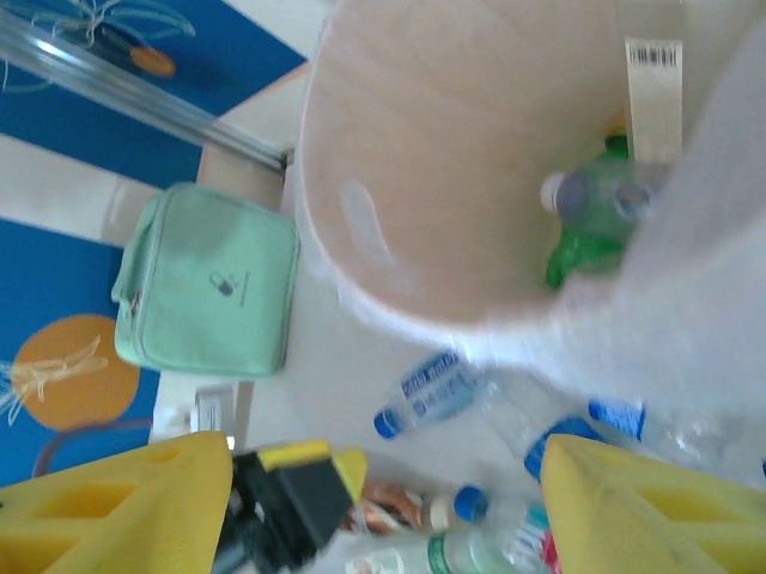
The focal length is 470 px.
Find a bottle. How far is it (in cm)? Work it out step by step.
Location: (600, 200)
Edge pixels: (591, 234), (610, 160)
Span in the image = √((610 - 591)² + (234 - 160)²) = 76 px
Real span ≈ 5.6 cm
Distance = focal length × real span / span in the image = 470 × 5.6 / 76 = 34.6 cm
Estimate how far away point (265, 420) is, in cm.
73.6
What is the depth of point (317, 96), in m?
0.277
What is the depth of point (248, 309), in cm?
68.7
